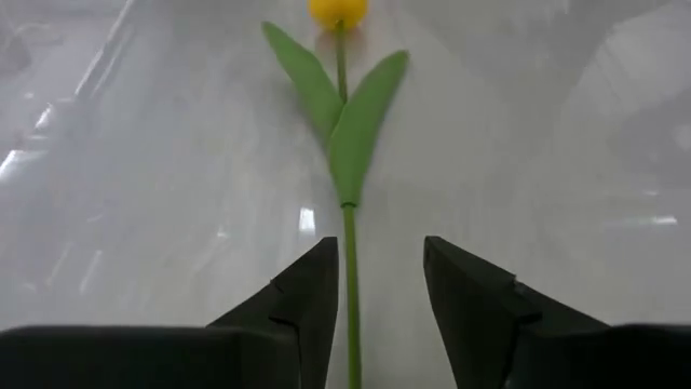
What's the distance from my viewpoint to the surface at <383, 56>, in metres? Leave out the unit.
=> 0.207
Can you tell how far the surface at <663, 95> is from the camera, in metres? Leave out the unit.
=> 0.176
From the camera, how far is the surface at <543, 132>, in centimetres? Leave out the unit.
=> 16.9
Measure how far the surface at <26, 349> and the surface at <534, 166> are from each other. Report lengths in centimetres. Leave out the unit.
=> 17.3
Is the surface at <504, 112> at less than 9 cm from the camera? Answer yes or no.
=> no
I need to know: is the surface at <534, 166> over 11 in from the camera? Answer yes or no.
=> no
